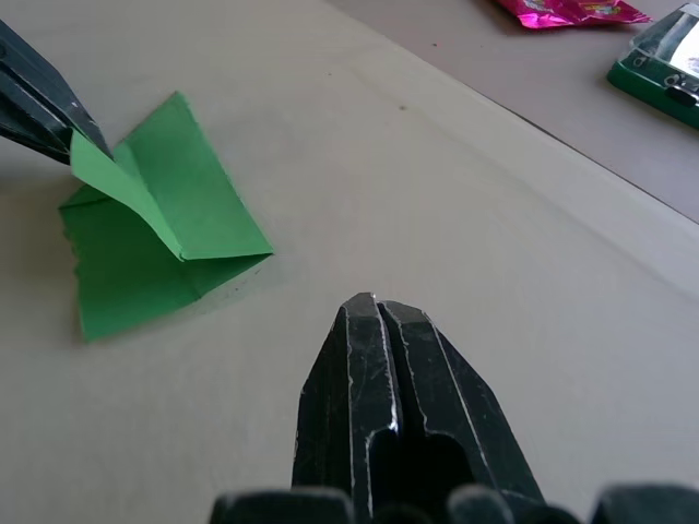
Camera distance of the spot at (522,263)?
Answer: 0.177 meters.
What depth does the camera see the spot at (239,246) at?
Answer: 0.174 meters.
Tell me which of the spot at (648,175) and the spot at (671,309) sits nearer to the lens.
Answer: The spot at (671,309).
